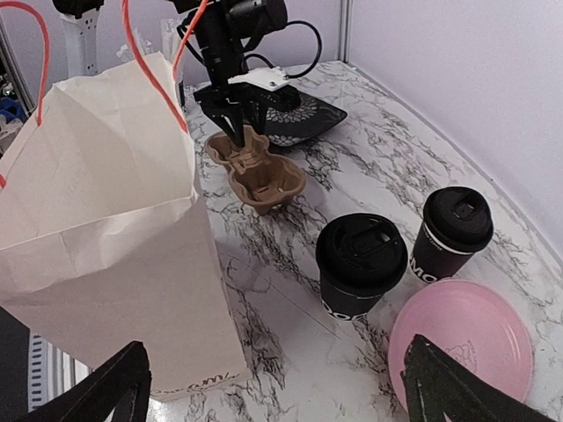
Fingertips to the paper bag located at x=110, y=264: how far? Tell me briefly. My estimate: 72 millimetres.
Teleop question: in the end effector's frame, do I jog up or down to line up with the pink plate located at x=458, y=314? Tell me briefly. The gripper should go down.
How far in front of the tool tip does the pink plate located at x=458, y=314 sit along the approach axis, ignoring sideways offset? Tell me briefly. It's 166 millimetres.
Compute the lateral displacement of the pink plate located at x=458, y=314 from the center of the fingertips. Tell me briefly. 233 millimetres to the right, approximately.
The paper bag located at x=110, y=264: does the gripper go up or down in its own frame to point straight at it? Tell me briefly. Shift up.
